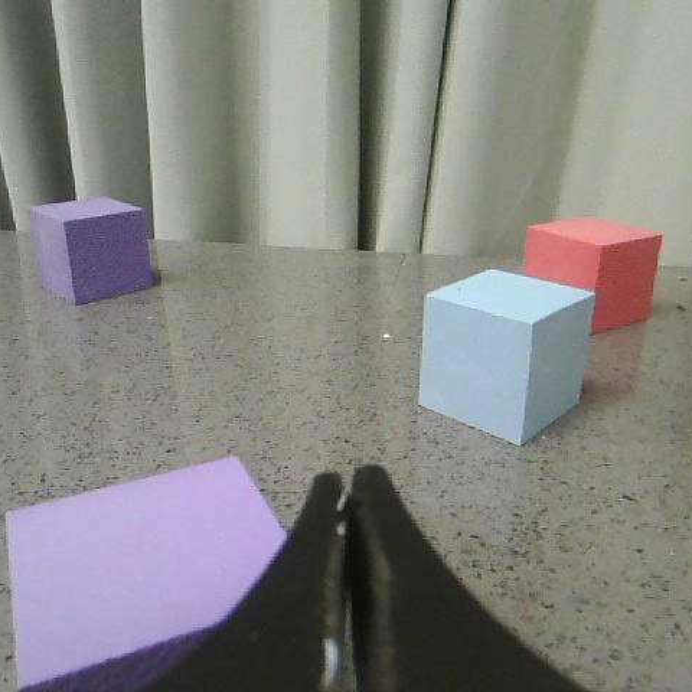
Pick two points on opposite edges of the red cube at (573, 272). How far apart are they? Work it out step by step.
Actual span ≈ 8.4 cm
Endpoints: (523, 265), (653, 284)
Span in the image = √((653 − 523)² + (284 − 265)²) = 131 px
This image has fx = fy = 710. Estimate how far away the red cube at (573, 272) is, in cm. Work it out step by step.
Distance from the camera = focal length × actual span / span in the image = 710 × 8.4 / 131 = 45.5 cm
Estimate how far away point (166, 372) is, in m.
0.396
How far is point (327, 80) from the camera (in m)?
0.591
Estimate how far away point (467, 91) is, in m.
0.578
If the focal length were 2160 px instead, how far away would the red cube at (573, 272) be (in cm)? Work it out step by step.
Distance from the camera = focal length × actual span / span in the image = 2160 × 8.4 / 131 = 138.5 cm
